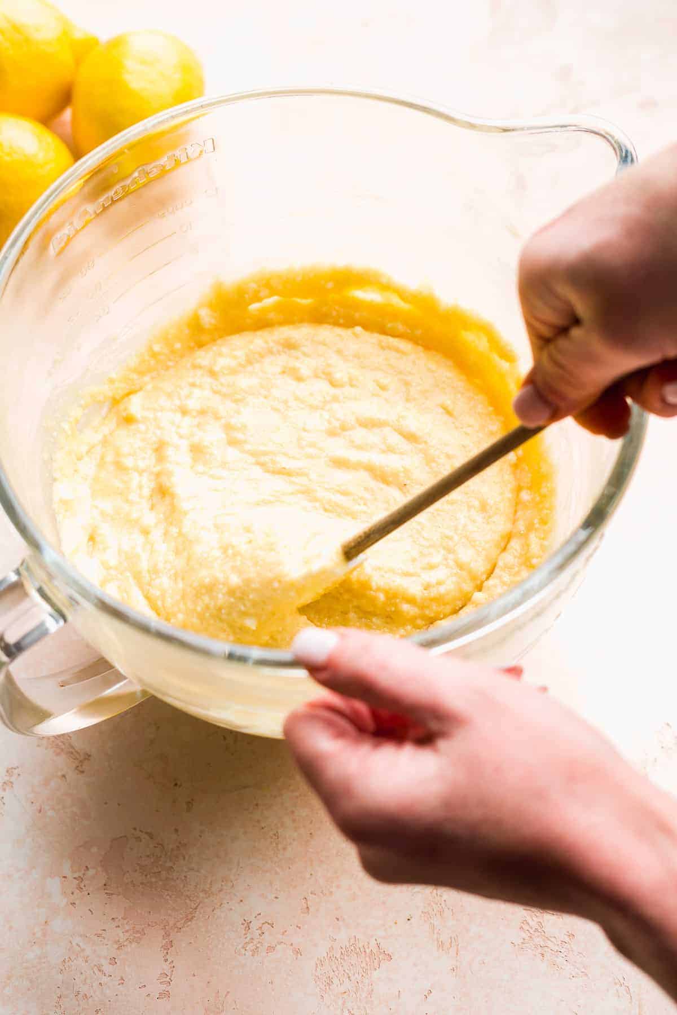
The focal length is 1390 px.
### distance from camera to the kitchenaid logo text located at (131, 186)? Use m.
0.552 metres.

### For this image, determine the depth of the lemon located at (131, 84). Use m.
0.582 metres.

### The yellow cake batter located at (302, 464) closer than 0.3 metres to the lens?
No.

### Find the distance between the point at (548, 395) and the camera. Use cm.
45.4 centimetres.

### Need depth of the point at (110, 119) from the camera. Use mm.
588 millimetres.

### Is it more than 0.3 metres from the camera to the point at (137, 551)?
Yes.

